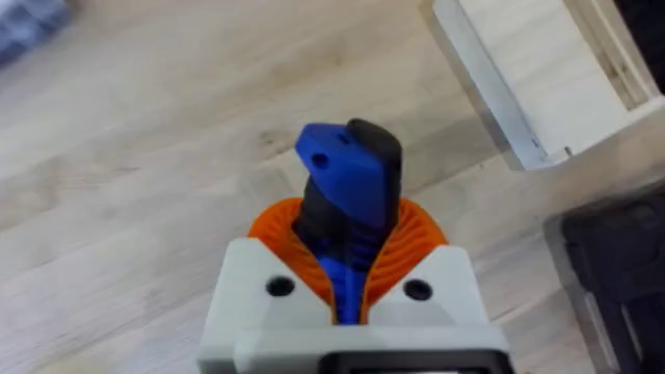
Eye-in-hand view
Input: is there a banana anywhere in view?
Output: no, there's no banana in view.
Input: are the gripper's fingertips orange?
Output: yes, the gripper's fingertips are orange.
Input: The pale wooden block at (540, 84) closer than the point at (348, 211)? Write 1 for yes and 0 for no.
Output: 0
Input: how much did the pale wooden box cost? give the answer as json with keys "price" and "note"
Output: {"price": null, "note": "can't tell the price from a photo"}
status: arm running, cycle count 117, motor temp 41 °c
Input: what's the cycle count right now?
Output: the cycle count is 117.
